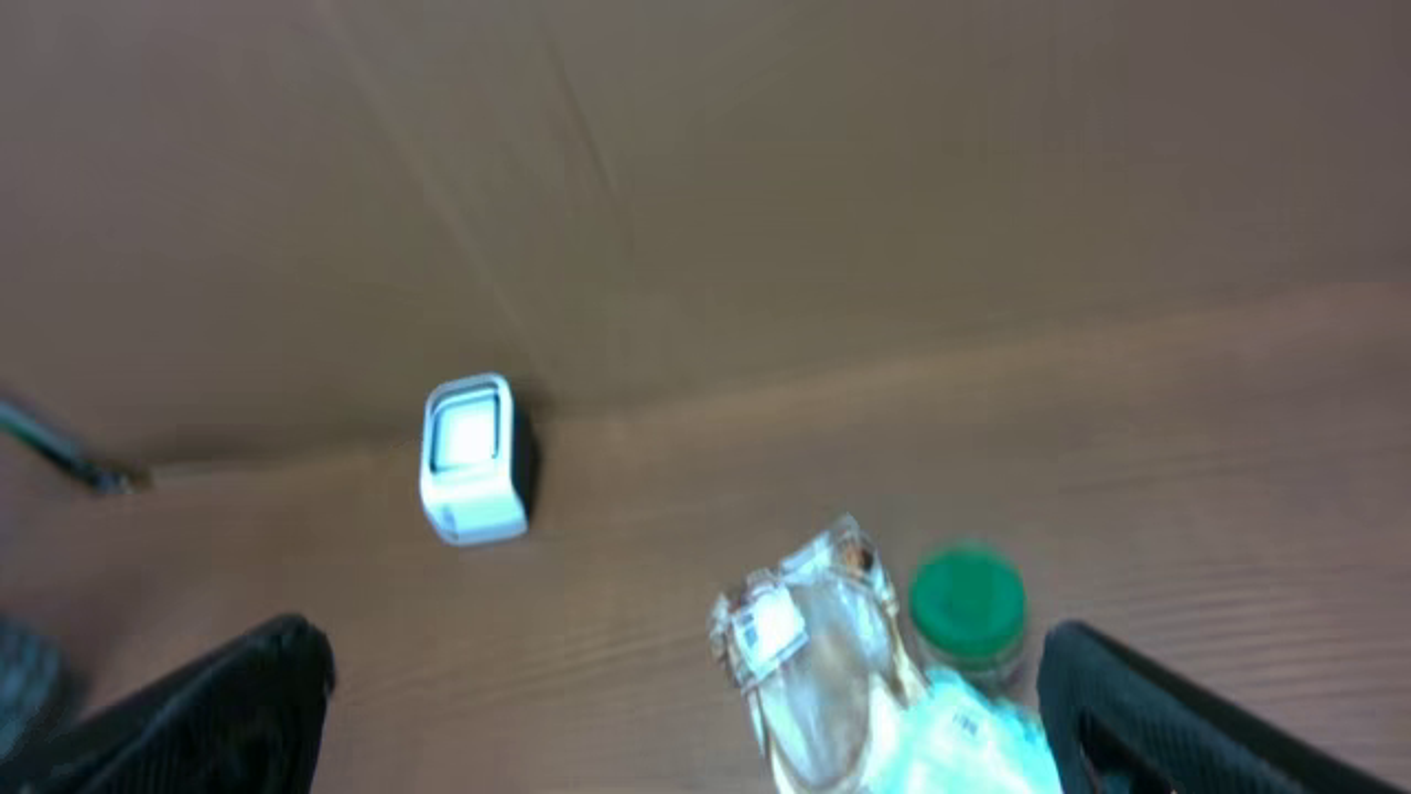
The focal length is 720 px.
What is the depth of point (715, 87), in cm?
51.5
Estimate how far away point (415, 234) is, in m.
0.630
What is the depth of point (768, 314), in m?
0.668
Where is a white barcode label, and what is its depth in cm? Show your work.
Pixel: (772, 631)
Opposite edges: (741, 653), (796, 609)
Size in the image = sqrt((796 - 741)^2 + (653 - 609)^2) = 70 px
Real size ≈ 5.0 cm
Distance from the camera = focal length * real size / size in the image = 720 * 5.0 / 70 = 51.4 cm
